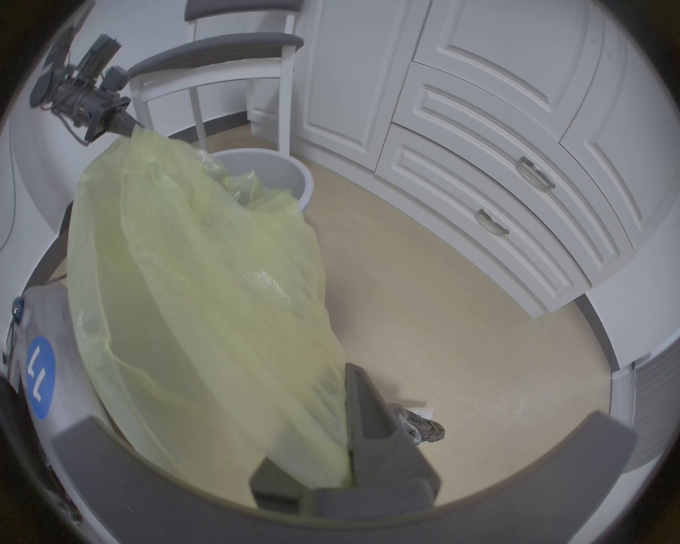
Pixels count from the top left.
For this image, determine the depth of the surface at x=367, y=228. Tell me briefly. 541 millimeters from the camera.
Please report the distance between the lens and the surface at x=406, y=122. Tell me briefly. Roughly 402 millimeters from the viewpoint.
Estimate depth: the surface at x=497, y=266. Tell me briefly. About 489 millimeters from the camera.
